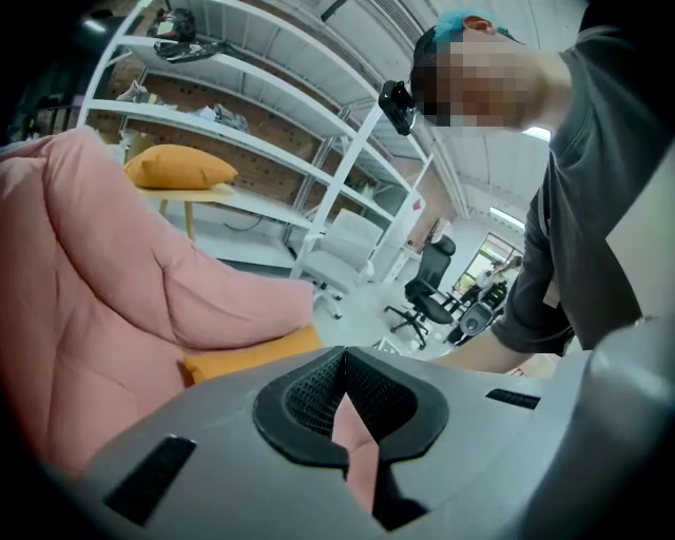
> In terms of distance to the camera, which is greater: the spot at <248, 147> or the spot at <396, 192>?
spot at <396, 192>
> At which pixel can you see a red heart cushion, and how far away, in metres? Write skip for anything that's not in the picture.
skip
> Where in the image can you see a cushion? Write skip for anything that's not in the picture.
<248, 358>
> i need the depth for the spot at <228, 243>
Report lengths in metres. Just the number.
1.26
